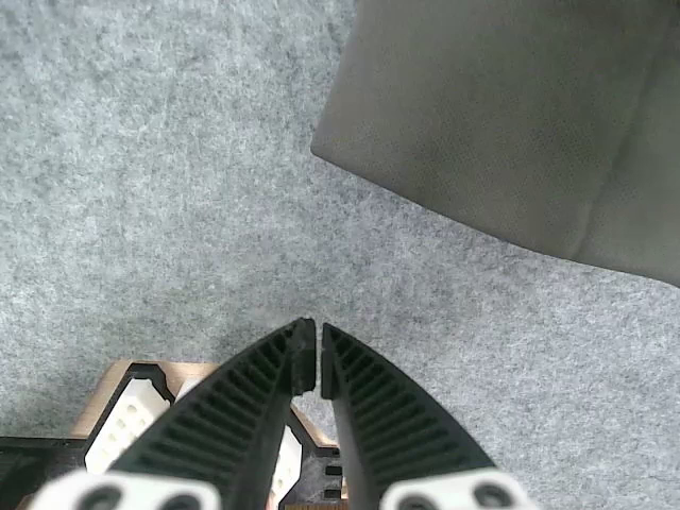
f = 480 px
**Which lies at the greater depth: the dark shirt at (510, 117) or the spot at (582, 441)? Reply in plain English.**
I think the spot at (582, 441).

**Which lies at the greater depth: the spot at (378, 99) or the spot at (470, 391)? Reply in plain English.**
I think the spot at (470, 391).

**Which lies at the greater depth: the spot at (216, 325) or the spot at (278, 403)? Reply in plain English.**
I think the spot at (216, 325).

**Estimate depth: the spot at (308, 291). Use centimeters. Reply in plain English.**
About 23.1 centimeters.

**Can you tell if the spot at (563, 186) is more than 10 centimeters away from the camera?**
Yes

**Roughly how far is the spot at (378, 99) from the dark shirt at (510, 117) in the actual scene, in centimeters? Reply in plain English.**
I get 5.5 centimeters.

